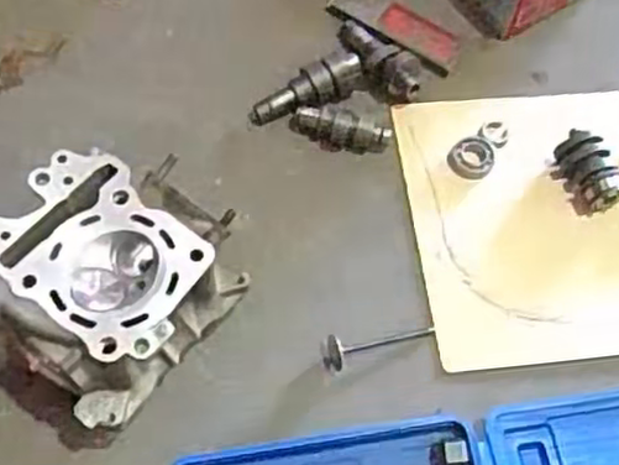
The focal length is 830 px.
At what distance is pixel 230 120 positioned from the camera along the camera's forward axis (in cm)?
66.0

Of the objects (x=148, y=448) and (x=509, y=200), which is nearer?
(x=148, y=448)

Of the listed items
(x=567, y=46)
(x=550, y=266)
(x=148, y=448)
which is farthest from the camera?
(x=567, y=46)

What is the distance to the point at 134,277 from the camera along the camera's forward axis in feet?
1.669

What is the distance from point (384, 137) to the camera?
0.648 metres

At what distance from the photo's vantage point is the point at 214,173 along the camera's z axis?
64.1cm

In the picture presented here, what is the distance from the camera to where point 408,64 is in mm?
661

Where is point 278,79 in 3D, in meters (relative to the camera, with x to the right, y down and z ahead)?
(-0.025, -0.123, 0.671)

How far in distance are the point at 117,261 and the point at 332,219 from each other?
17.8 centimetres

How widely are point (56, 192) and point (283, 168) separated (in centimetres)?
18.8

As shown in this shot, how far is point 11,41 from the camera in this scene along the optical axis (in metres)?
0.690

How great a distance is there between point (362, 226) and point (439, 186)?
7.2 centimetres

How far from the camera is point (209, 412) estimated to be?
1.829ft

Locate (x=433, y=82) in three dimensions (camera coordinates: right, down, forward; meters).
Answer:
(0.100, -0.122, 0.672)

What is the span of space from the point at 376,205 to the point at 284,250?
0.257ft

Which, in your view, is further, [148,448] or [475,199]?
[475,199]

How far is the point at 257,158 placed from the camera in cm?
64.6

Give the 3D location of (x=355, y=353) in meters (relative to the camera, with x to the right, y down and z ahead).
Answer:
(0.032, 0.083, 0.574)

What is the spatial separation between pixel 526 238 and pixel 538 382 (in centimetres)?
11.4

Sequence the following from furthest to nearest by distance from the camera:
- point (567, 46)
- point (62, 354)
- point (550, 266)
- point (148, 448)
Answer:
point (567, 46) > point (550, 266) > point (148, 448) > point (62, 354)

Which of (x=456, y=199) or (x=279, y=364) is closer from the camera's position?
(x=279, y=364)

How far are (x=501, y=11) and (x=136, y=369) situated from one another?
1.368 feet

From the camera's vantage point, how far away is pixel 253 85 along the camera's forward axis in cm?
66.9
